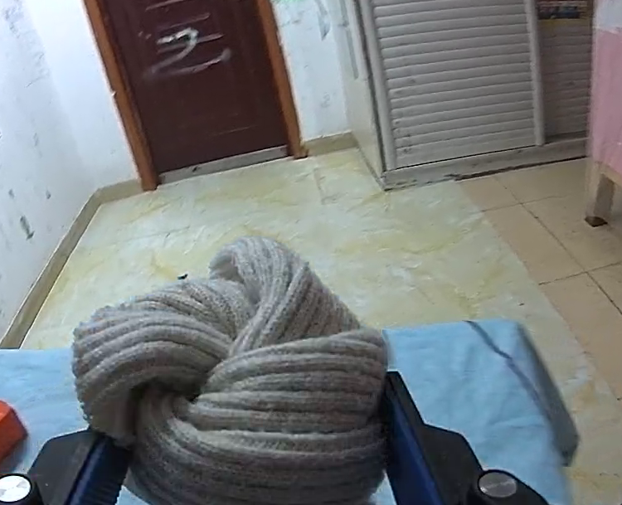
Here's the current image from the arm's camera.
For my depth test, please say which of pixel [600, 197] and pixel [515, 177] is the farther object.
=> pixel [515, 177]
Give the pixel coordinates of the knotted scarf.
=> [234, 411]
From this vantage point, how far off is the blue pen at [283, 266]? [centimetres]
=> not in the image
